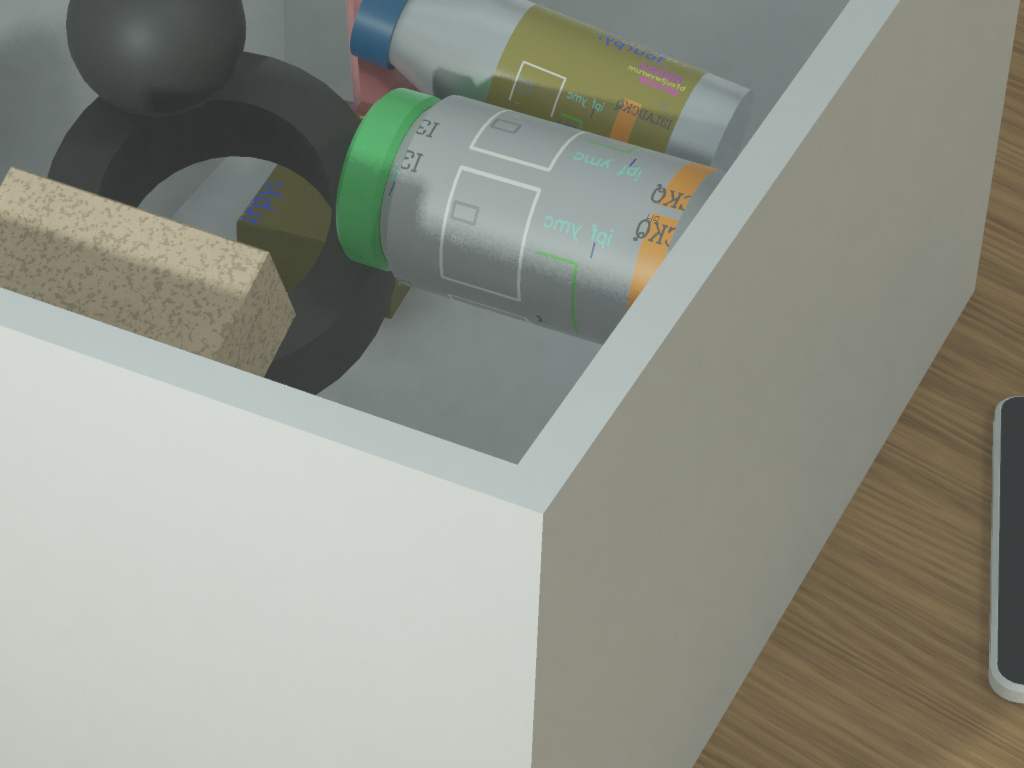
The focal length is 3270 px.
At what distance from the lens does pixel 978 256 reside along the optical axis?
1214 mm

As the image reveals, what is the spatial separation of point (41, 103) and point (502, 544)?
1.193 ft

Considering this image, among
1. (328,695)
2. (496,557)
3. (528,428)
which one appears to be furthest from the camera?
(528,428)

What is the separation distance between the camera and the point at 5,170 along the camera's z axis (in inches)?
43.67

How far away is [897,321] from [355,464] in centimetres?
34.1

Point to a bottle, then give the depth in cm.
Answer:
(556,73), 102.8 cm

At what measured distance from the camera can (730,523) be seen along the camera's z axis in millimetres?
988

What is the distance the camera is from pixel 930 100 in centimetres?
106.1

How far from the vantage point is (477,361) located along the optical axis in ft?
3.884

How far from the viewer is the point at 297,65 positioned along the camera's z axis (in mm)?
1293

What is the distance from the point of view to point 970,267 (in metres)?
1.207

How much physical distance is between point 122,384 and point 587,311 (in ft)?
0.582

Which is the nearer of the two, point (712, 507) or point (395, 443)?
point (395, 443)

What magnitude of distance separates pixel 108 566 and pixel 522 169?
0.180 meters

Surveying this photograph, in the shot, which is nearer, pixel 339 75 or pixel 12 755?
pixel 12 755

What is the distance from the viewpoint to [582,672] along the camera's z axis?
34.89 inches

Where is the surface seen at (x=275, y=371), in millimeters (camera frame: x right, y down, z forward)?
(-75, -4, 1038)

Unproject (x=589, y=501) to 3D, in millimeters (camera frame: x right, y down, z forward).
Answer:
(20, 30, 842)
